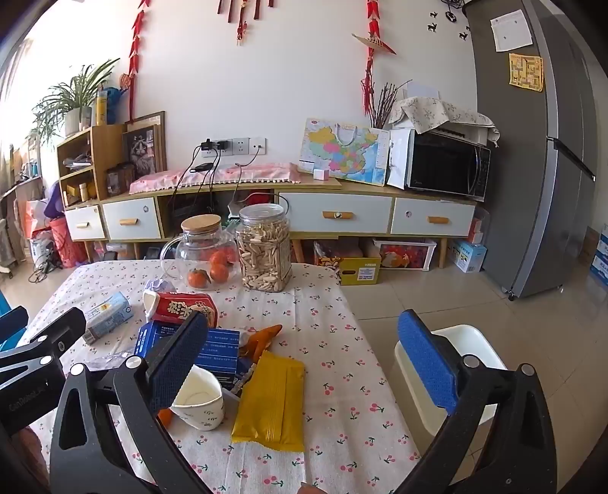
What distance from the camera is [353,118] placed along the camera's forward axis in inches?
40.02

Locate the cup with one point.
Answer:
(200, 403)

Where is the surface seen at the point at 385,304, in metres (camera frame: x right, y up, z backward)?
(0.323, -0.228, -0.881)

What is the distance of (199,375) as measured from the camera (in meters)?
0.20

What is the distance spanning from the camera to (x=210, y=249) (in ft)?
1.39

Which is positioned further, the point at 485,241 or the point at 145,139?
the point at 485,241

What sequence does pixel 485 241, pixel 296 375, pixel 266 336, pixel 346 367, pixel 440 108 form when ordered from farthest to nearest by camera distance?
1. pixel 485 241
2. pixel 440 108
3. pixel 266 336
4. pixel 346 367
5. pixel 296 375

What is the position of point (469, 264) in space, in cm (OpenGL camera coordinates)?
(91.1, -9.2, -105.9)

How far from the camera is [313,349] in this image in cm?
31.9

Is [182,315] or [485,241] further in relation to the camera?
[485,241]

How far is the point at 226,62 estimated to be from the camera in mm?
861

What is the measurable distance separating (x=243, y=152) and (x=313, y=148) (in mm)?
353

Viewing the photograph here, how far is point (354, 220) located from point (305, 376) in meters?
0.77

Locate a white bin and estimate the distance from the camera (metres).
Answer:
(472, 340), 0.384 metres

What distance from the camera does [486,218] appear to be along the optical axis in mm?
996

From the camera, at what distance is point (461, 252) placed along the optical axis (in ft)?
3.65

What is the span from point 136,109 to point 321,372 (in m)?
1.50

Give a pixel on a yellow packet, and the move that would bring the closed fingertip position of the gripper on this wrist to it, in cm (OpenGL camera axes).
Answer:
(272, 399), offset (-3.6, -13.1, -8.9)

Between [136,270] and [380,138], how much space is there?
1.10 m

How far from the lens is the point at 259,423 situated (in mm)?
191
